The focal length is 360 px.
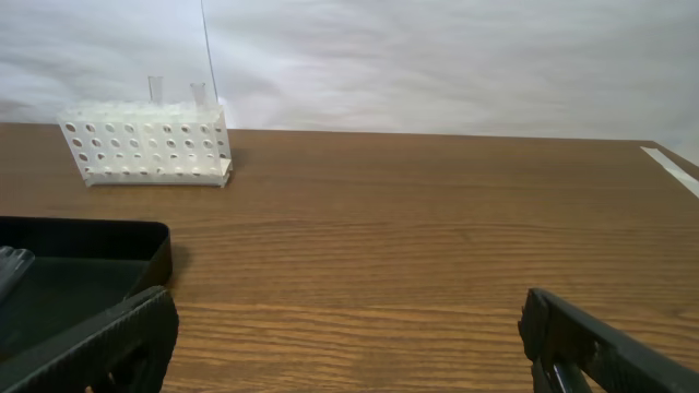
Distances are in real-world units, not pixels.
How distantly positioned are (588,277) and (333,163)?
0.342m

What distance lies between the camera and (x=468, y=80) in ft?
1.915

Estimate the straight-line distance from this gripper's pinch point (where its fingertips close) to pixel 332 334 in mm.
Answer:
204

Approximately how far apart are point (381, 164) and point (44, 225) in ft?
1.297

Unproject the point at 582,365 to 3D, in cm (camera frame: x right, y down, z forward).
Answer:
(4.7, 3.3, 7.1)

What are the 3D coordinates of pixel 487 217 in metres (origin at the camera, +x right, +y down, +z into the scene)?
(0.166, 0.021, 0.429)

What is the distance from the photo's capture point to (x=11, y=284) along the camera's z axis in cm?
30.7

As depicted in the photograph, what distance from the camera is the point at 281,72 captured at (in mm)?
573

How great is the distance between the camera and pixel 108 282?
319 millimetres

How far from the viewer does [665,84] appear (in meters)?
0.589

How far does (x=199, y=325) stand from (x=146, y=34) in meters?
0.471

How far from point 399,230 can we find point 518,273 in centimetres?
12.8

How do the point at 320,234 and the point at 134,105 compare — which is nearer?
the point at 320,234

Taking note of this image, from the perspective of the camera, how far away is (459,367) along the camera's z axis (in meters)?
0.266

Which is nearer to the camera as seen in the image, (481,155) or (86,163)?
(86,163)

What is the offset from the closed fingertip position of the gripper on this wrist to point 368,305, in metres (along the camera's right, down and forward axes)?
(0.016, 0.063, 0.214)

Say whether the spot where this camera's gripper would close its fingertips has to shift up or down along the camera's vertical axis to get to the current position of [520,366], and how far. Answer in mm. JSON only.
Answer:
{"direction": "down", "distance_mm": 97}

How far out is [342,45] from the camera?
0.551 m

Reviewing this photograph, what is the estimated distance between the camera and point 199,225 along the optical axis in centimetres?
39.5

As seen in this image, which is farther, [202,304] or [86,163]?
[86,163]

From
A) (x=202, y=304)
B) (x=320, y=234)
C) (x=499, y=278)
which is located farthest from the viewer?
(x=320, y=234)

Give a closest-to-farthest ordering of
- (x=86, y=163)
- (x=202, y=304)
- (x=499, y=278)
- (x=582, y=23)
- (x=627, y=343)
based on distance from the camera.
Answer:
(x=627, y=343) < (x=202, y=304) < (x=499, y=278) < (x=86, y=163) < (x=582, y=23)

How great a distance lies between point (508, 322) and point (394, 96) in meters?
0.410

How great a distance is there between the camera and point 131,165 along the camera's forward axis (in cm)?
44.5

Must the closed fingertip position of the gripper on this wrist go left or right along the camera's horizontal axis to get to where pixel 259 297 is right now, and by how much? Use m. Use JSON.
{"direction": "left", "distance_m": 0.080}

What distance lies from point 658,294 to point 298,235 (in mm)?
356

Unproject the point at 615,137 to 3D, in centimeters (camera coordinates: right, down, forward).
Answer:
(48.4, -11.6, 64.4)
